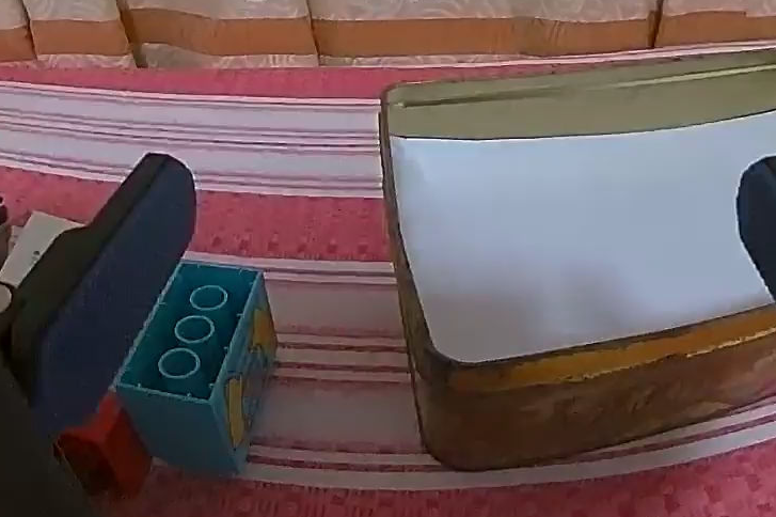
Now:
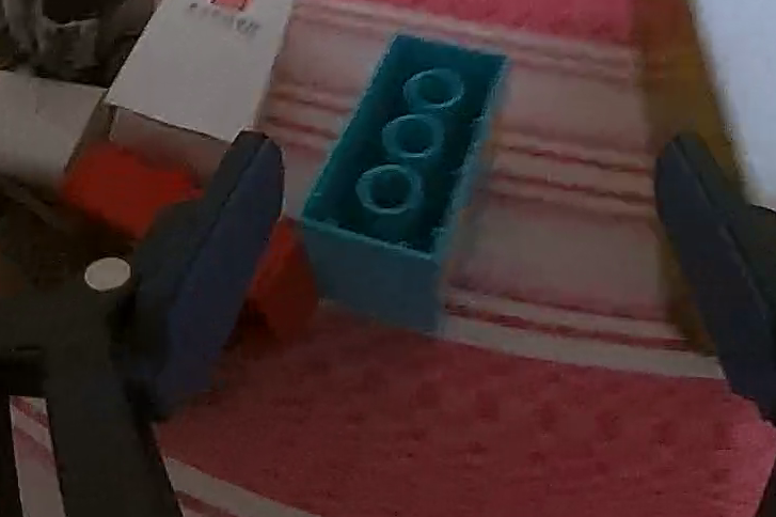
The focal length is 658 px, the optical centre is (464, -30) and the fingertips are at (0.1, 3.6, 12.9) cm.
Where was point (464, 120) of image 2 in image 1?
[231, 315]
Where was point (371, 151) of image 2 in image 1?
[168, 340]
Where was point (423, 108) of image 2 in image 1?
[202, 310]
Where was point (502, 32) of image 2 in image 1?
[283, 261]
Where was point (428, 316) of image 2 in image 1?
[230, 460]
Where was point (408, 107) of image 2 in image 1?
[191, 310]
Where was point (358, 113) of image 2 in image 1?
[155, 317]
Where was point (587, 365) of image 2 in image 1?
[364, 488]
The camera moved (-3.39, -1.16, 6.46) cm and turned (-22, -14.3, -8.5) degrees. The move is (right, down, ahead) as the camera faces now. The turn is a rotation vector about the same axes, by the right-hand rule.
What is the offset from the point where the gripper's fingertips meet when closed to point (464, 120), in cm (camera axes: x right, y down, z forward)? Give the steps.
Match in image 1: (231, 315)
Lens distortion: too large to triangulate
Depth ≈ 16.0 cm
Right of the camera = (x − centre x) × depth / focal length = (464 − 464) × 16.0 / 658 = 0.0 cm
Down from the camera = (y − centre y) × depth / focal length = (120 − (-30)) × 16.0 / 658 = 3.6 cm
From the fingertips = (right, down, depth) − fingertips = (0.0, 3.6, 16.0) − (0.1, 3.6, 12.9) = (-0.1, 0.0, 3.1) cm
Between the fingers? no
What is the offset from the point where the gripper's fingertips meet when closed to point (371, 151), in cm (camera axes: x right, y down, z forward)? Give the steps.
Match in image 1: (168, 340)
Lens distortion: too large to triangulate
Depth ≈ 15.4 cm
Right of the camera ≈ -2.2 cm
Down from the camera ≈ 4.4 cm
From the fingertips = (right, down, depth) − fingertips = (-2.2, 4.4, 15.4) − (0.1, 3.6, 12.9) = (-2.3, 0.8, 2.5) cm
Between the fingers? no
